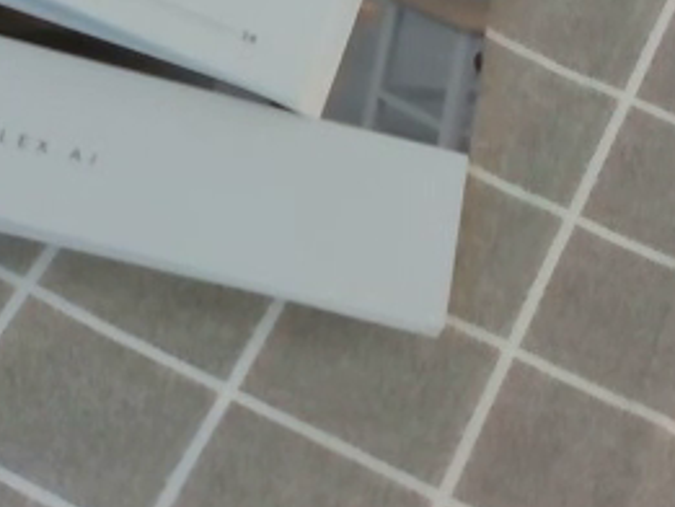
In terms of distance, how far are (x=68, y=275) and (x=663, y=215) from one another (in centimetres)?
13.7

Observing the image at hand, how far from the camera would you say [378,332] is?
33.9cm

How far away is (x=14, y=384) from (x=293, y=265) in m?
0.06

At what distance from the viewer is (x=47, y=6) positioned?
0.34m

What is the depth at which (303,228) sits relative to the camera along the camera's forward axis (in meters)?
0.34

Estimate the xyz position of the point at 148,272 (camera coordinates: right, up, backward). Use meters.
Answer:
(-0.041, -0.004, -0.336)

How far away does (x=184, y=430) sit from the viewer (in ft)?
1.05

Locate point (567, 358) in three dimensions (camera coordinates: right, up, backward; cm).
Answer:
(4.9, -2.3, -34.5)

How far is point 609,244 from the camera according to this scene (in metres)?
0.36

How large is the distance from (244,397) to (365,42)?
0.09 metres

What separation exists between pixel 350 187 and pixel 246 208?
2.4 cm

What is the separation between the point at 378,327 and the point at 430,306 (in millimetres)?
12

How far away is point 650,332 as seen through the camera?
0.35 meters

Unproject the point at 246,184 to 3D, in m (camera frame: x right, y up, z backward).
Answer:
(-0.020, 0.015, -0.341)

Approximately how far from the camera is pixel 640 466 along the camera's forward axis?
33.5 centimetres

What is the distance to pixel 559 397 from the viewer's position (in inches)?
13.37

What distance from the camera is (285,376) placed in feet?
1.08

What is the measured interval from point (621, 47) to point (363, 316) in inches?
4.18
